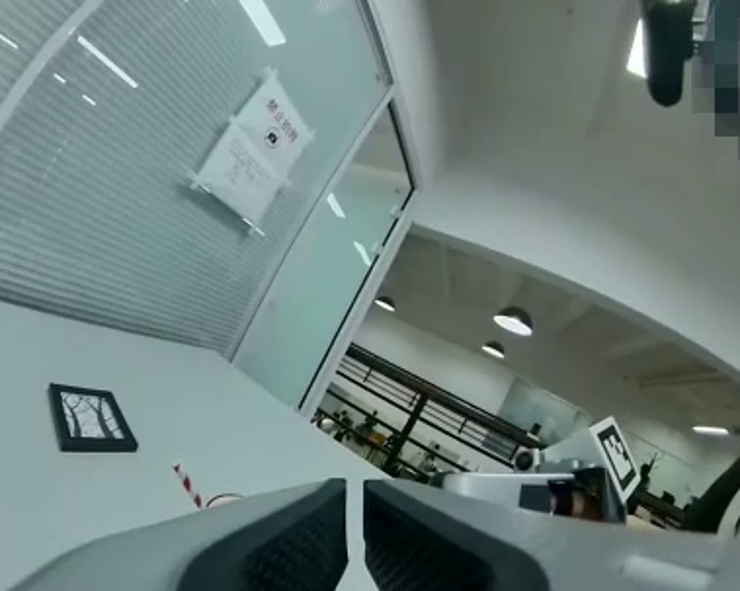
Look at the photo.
Prompt: From where the camera sits, does the surface at (x=131, y=297) lie nearer than the surface at (x=118, y=352)? (yes/no)
Response: no

Prompt: From where the camera sits, does the surface at (x=295, y=344) lie nearer than the surface at (x=184, y=334)? (yes/no)
Response: no

Prompt: From where the camera sits, does the surface at (x=293, y=469) lie nearer than the surface at (x=284, y=104)? (yes/no)
Response: yes

Prompt: Please report the distance between the lens and the surface at (x=336, y=311). Answer in millimetres.
Response: 2064 millimeters

Prompt: What's the 3D distance the surface at (x=118, y=352) to the surface at (x=295, y=344) in millimetres?
Response: 1185 millimeters

